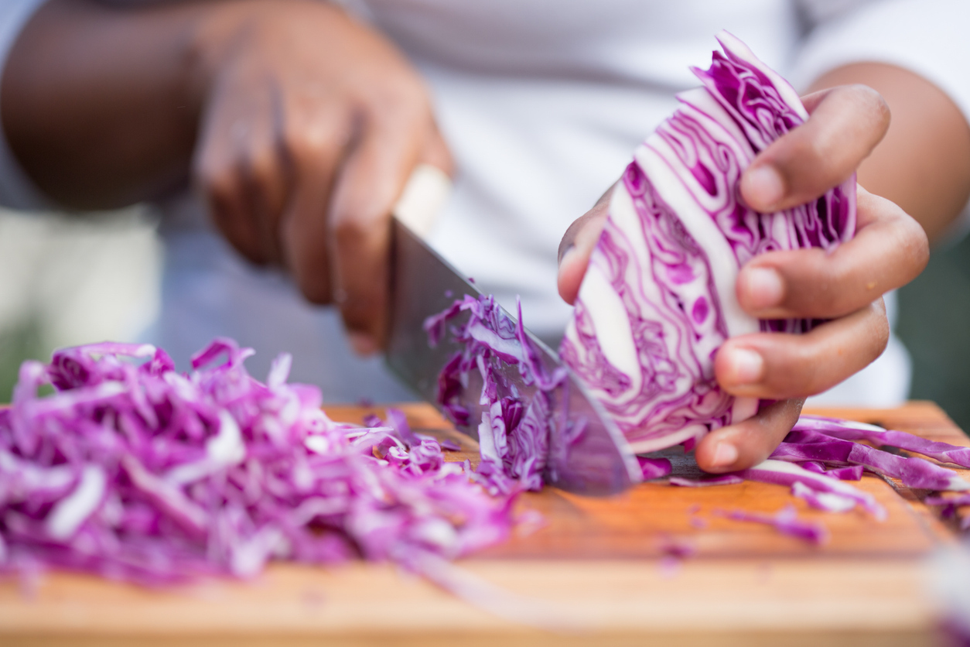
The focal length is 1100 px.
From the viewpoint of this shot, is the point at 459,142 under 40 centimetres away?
Nope.

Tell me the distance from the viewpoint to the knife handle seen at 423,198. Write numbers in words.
Forty-nine centimetres.

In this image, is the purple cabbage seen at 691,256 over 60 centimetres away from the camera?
Nope.

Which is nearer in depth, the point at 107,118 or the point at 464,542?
The point at 464,542.

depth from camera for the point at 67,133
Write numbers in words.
Fifty-eight centimetres.

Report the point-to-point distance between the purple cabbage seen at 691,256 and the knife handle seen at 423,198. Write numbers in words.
Nineteen centimetres.

